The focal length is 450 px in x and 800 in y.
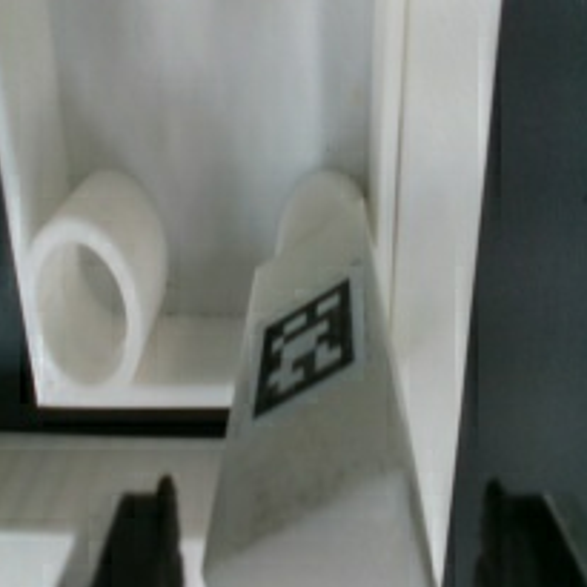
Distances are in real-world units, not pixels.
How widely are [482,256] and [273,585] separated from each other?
11.0 cm

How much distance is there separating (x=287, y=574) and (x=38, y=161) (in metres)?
0.11

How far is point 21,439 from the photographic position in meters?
0.17

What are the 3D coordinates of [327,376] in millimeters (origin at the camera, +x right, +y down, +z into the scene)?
(6, 8, 80)

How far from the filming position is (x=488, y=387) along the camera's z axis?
0.16 m

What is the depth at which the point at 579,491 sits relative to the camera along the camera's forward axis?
6.69 inches

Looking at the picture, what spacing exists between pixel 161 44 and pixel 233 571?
100 millimetres

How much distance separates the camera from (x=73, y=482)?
15.6cm

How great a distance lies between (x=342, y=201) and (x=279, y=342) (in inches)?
1.62

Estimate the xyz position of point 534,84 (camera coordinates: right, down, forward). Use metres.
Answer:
(0.073, -0.035, 0.136)

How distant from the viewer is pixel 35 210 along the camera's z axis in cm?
13.0

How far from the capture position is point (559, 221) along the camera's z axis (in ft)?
0.48

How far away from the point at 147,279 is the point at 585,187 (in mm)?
137

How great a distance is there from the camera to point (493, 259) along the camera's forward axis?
14.9 centimetres

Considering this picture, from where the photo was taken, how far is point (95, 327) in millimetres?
149

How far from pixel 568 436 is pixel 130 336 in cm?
15.3

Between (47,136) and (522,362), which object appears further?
(522,362)

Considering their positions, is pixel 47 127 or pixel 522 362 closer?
pixel 47 127

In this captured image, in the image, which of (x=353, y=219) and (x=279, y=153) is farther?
(x=279, y=153)

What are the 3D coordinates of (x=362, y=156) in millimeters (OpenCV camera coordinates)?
(22, -24, 141)

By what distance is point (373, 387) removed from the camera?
7.3cm

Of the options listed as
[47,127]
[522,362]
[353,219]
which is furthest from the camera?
[522,362]

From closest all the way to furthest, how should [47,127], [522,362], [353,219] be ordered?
1. [353,219]
2. [47,127]
3. [522,362]
